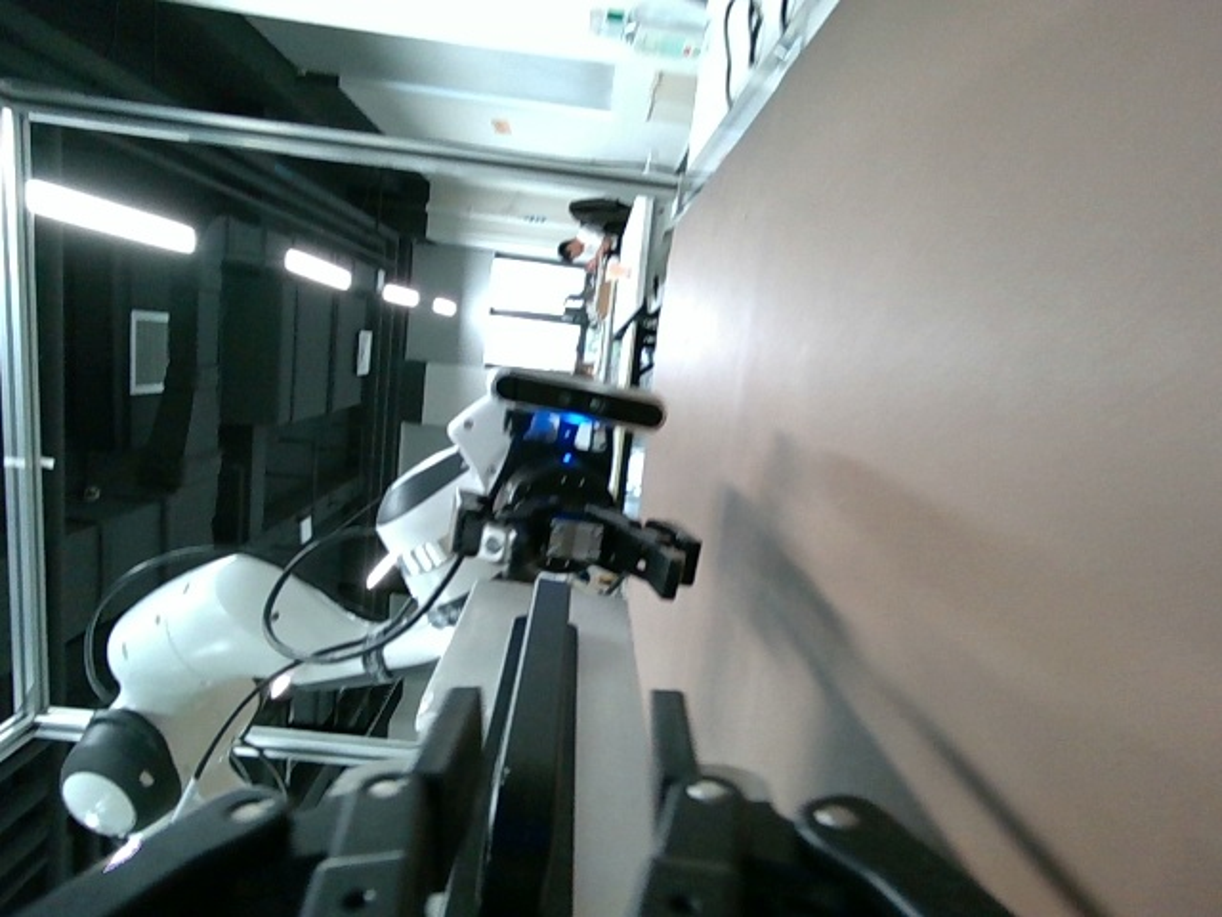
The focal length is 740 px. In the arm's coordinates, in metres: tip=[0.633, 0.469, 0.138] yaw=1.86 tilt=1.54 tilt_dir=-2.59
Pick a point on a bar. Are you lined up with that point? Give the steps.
Bar: at (545, 669)
Where the gripper would land if lowered straight down: (1162, 778)
Gap right in the image ≈ 0.017 m, after correcting for the viewing angle (in raw pixels, the point is left of the landing spot)
Gap up in the image ≈ -0.001 m
Image right, in the arm's axes = (cos(yaw), sin(yaw)) = (cos(1.86), sin(1.86)) = (-0.285, 0.958)
Image up, in the arm's axes = (-sin(yaw), cos(yaw)) = (-0.958, -0.285)
Move = gap right × image right + gap up × image up = 0.017 × (-0.285, 0.958) + (-0.001) × (-0.958, -0.285) = (-0.004, 0.017) m
New position = tip + move = (0.633, 0.469) + (-0.004, 0.017) = (0.629, 0.486) m
Distance to move = √((-0.004)² + 0.017²) = 0.017 m
Lined up (within 0.02 m)? 0.017 < 0.02, so yes
